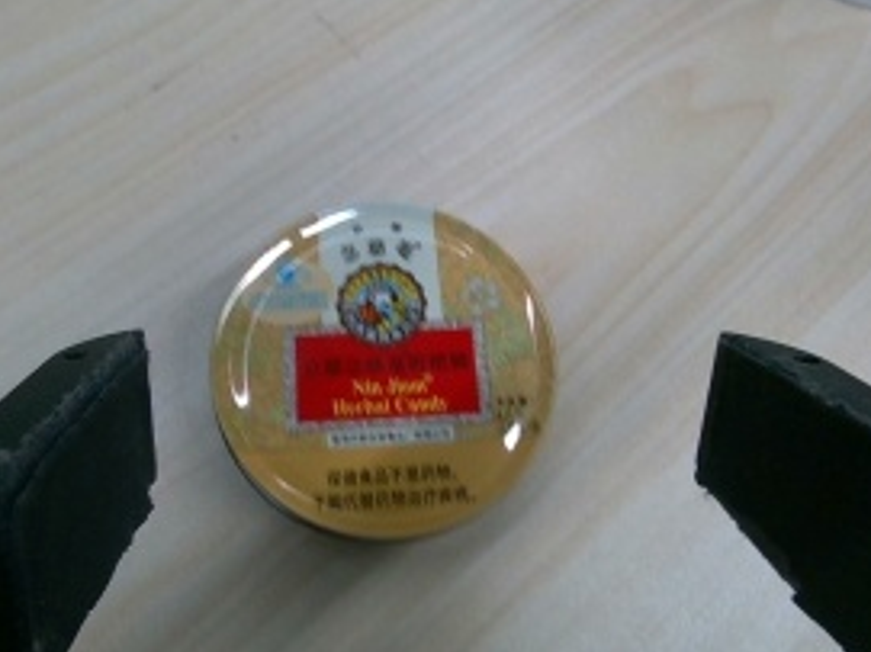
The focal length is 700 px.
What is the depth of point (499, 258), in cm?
14.7
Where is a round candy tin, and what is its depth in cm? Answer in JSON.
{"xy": [384, 361], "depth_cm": 14.0}
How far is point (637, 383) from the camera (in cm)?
16.4
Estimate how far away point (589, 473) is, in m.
0.158
